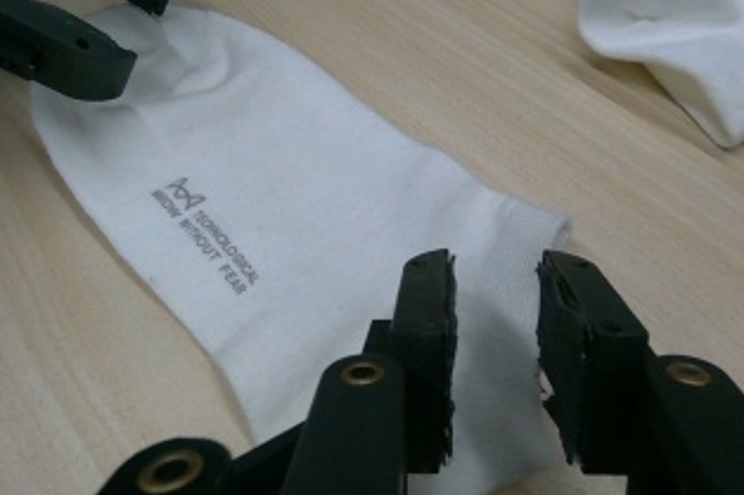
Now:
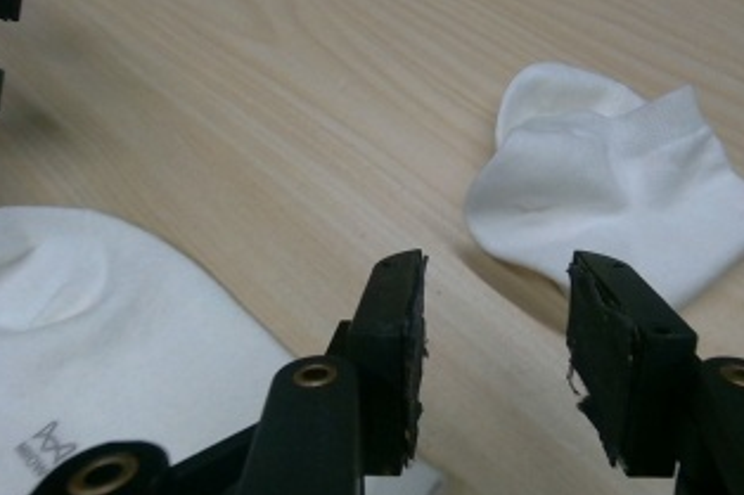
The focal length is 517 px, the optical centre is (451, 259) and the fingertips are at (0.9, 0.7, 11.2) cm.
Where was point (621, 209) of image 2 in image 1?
[736, 21]
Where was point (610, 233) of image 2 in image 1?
[725, 38]
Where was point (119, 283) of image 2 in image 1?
[241, 68]
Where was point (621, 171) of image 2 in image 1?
out of view
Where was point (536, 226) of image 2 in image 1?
[648, 32]
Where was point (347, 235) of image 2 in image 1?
[454, 49]
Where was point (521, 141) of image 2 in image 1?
out of view
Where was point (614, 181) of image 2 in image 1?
out of view
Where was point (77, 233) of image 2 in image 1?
[198, 28]
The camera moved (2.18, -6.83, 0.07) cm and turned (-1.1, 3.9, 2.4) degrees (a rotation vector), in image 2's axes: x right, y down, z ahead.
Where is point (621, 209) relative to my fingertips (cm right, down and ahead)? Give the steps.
In image 1: (736, 21)
Lens distortion: small
Without the rotation = (736, 21) rotated by (1.1, -3.9, -2.4) degrees = (684, 6)
Shift in y = 6 - 209 = -203 px
Pixels from centre = 6 - 259 = -253 px
Depth = (focal length * move down - pixels from centre * move ahead) / shift = (517 * (-6.83) - (-253) * 0.07) / (-203) = (-3531.11 - (-17.71)) / (-203) = -3513.4 / (-203) = 17.3 cm
Right of the camera = (x - centre x) * depth / focal length = (621 - 451) * 17.3 / 517 = 5.7 cm
Down from the camera = (y - centre y) * depth / focal length = (209 - 259) * 17.3 / 517 = -1.7 cm
From the fingertips = (right, down, depth) - fingertips = (5.7, -1.7, 17.3) - (0.9, 0.7, 11.2) = (4.8, -2.4, 6.1) cm
Between the fingers? no
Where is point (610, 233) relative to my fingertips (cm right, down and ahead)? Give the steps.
In image 1: (725, 38)
Lens distortion: small
Without the rotation = (725, 38) rotated by (1.1, -3.9, -2.4) degrees = (674, 23)
Shift in y = 23 - 233 = -210 px
Pixels from centre = 23 - 259 = -236 px
Depth = (focal length * move down - pixels from centre * move ahead) / shift = (517 * (-6.83) - (-236) * 0.07) / (-210) = (-3531.11 - (-16.52)) / (-210) = -3514.59 / (-210) = 16.7 cm
Right of the camera = (x - centre x) * depth / focal length = (610 - 451) * 16.7 / 517 = 5.1 cm
Down from the camera = (y - centre y) * depth / focal length = (233 - 259) * 16.7 / 517 = -0.8 cm
From the fingertips = (right, down, depth) - fingertips = (5.1, -0.8, 16.7) - (0.9, 0.7, 11.2) = (4.2, -1.5, 5.5) cm
Between the fingers? no
